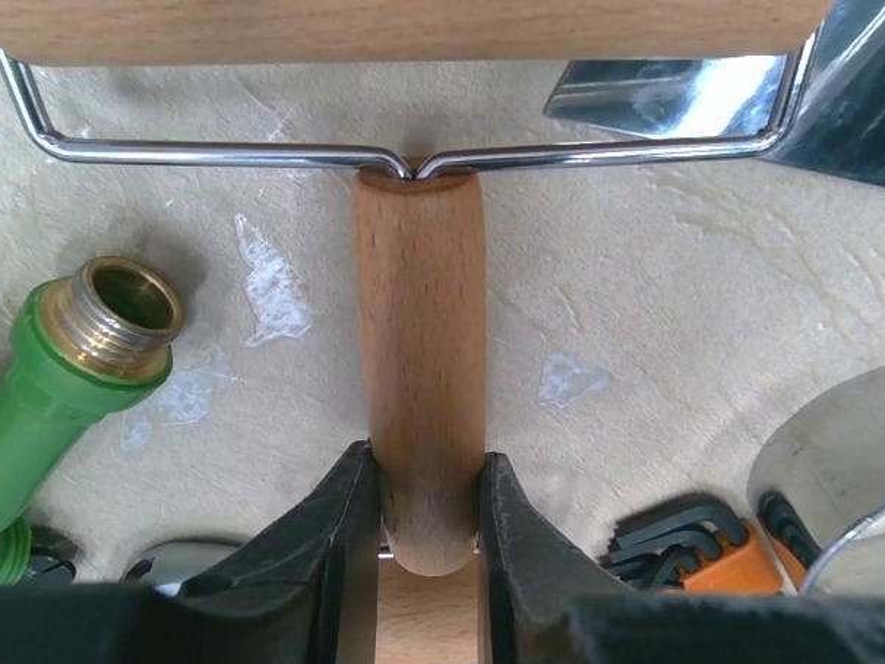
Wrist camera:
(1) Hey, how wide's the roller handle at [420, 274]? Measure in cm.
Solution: 2.2 cm
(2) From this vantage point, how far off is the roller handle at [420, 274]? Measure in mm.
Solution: 100 mm
